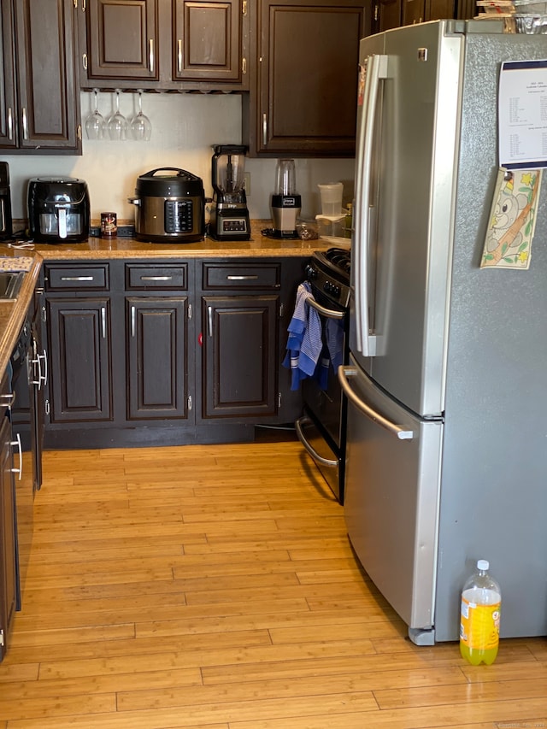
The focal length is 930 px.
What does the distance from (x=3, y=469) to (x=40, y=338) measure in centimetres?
168

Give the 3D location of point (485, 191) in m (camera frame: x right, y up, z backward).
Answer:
(0.55, 0.45, -2.42)

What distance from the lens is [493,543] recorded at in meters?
2.66

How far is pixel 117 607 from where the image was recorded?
2957 millimetres

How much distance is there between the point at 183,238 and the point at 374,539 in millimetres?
1961

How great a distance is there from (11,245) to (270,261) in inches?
46.2

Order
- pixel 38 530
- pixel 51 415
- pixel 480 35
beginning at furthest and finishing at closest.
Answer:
pixel 51 415 > pixel 38 530 > pixel 480 35

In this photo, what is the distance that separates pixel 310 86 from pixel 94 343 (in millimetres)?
1576

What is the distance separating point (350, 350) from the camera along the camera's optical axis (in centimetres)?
322

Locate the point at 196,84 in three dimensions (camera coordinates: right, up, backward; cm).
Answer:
(-36, 131, -433)

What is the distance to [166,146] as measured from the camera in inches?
183

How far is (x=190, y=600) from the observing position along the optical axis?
3010mm

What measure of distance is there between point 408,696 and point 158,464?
6.39 feet

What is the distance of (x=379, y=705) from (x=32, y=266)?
213 cm

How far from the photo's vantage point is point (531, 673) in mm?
2607

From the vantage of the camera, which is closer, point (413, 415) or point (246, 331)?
point (413, 415)

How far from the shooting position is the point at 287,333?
4.34m

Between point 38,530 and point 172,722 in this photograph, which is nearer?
point 172,722

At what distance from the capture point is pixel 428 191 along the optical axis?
242cm

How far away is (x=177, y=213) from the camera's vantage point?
4324 millimetres

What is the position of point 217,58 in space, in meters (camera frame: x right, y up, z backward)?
(-0.26, 1.41, -4.29)

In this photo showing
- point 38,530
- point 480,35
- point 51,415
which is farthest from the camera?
point 51,415

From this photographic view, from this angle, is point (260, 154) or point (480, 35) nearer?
point (480, 35)
